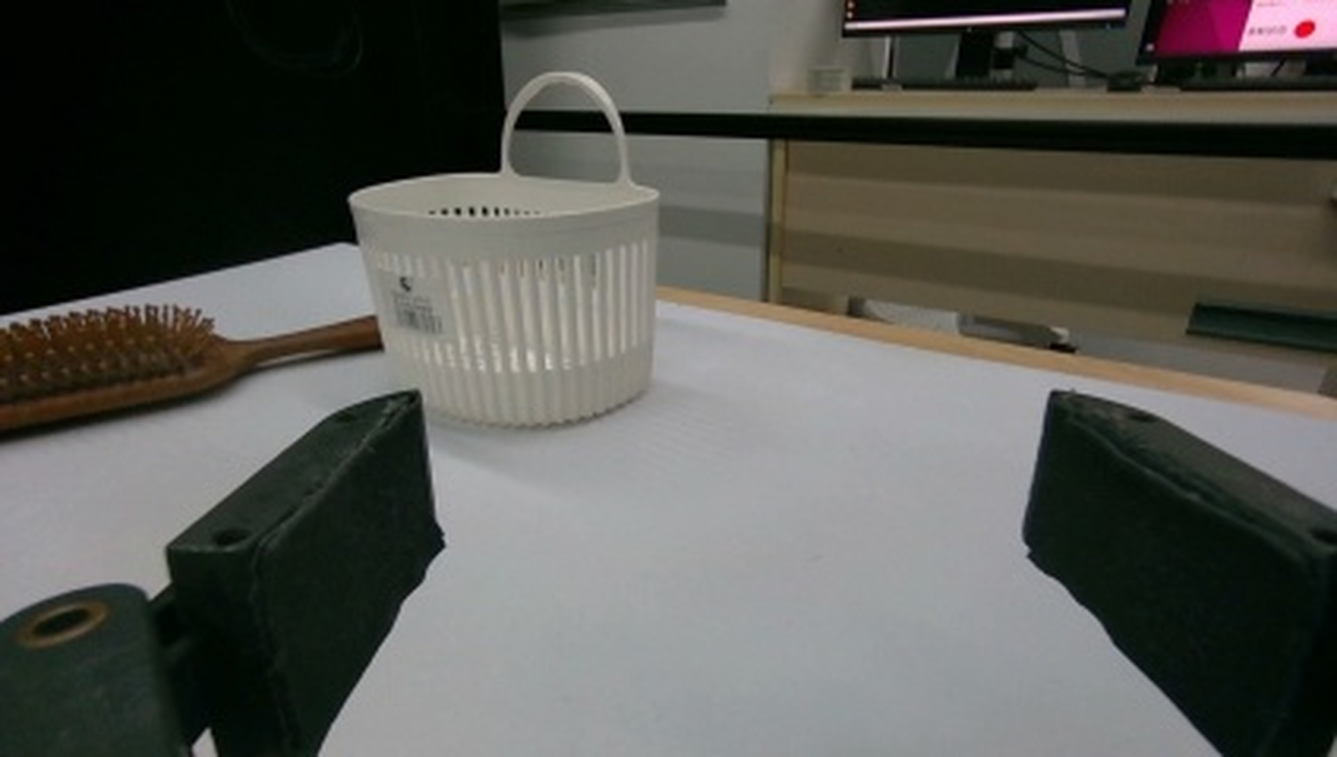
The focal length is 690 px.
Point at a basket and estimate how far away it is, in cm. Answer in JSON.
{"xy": [509, 301], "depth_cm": 29.9}
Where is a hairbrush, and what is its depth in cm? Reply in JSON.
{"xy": [140, 361], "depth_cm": 34.9}
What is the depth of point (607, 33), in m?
1.55
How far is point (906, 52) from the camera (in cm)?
202.1
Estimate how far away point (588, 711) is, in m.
0.18
